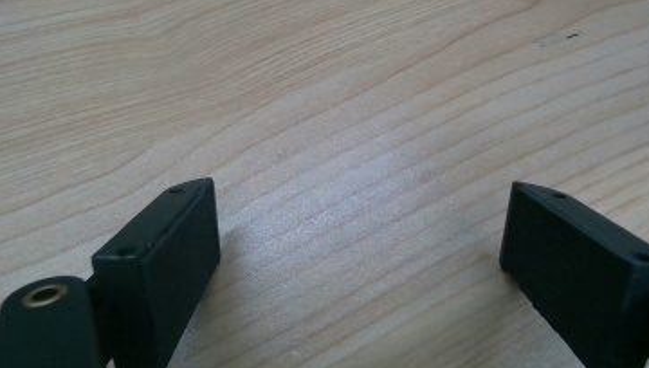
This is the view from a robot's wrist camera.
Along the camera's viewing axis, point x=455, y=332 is 10 centimeters out.
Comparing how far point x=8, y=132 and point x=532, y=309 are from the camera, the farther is point x=8, y=132.
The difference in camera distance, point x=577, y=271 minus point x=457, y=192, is -5 centimeters.
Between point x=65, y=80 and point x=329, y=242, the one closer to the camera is point x=329, y=242.
